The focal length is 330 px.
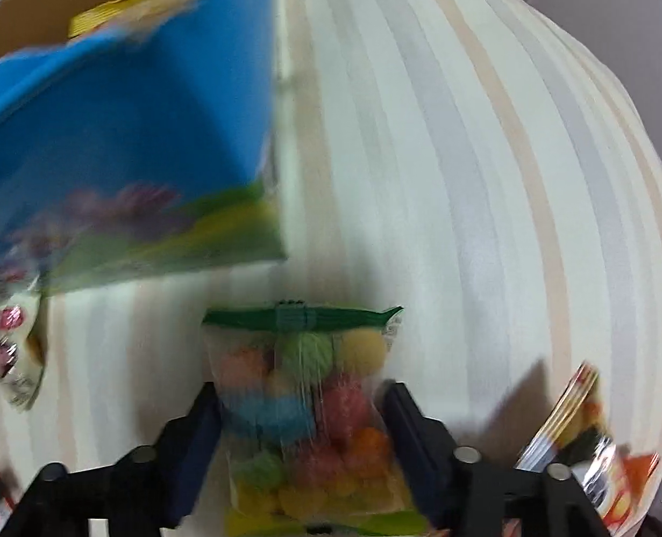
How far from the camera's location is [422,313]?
0.136m

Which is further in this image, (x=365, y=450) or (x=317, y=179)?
(x=317, y=179)

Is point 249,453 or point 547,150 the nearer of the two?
point 249,453

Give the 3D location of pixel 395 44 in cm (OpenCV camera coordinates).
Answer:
(4.3, -14.1, 17.1)

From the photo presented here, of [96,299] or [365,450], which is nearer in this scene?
[365,450]

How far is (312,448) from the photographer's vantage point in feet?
0.314

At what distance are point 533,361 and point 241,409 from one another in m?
0.132

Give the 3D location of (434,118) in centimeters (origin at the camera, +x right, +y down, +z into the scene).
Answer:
(5.5, -8.0, 15.7)

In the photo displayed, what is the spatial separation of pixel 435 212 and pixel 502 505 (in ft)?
0.392

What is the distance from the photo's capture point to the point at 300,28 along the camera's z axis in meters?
0.177

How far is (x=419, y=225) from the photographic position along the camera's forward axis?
14.3 centimetres

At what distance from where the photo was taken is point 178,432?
0.259 ft

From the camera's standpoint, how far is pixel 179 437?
77 mm

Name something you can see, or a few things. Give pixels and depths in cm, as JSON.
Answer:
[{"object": "pale striped cloth", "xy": [495, 208], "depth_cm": 14.5}]

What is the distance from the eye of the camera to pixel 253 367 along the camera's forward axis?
0.333ft

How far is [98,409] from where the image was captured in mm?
127

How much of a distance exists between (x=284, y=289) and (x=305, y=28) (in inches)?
6.80

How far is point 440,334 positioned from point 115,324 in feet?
0.504
